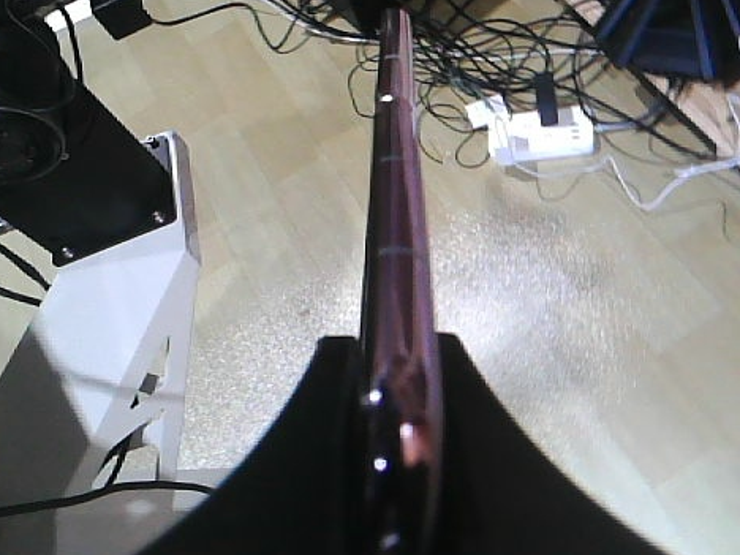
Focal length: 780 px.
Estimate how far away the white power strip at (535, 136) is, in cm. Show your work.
Actual size: about 17.8 cm
Edges: (489, 141), (593, 130)
Apparent size = sqrt((593 - 489)^2 + (141 - 130)^2) = 105 px
Depth = focal length * actual size / apparent size = 780 * 17.8 / 105 = 132.2 cm
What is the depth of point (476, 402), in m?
0.095
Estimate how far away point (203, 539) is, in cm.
6.6
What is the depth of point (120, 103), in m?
1.720
